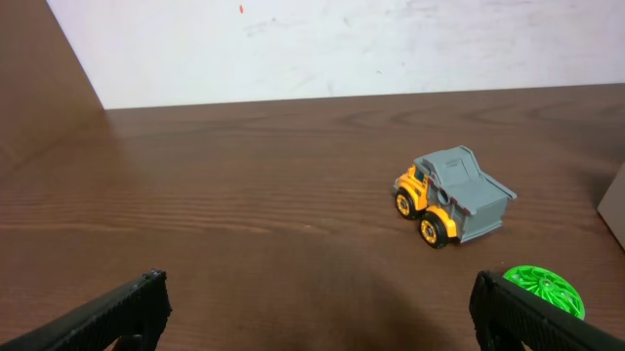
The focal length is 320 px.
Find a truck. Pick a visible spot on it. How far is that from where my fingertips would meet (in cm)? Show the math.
Where the fingertips would meet: at (311, 288), depth ≈ 9.5 cm
Truck: at (450, 196), depth ≈ 26.6 cm
Forward = object depth - fingertip depth = 26.6 - 9.5 = 17.1 cm
Right of the fingertips ≈ 11.5 cm
Down from the fingertips ≈ -1.7 cm
Total distance = sqrt(forward^2 + right^2 + down^2) = sqrt(17.1^2 + 11.5^2 + (-1.7)^2) = 20.7 cm
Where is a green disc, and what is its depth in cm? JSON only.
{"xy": [539, 281], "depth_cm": 23.3}
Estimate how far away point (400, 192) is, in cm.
32.8
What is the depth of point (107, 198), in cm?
41.8
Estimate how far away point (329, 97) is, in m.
0.609
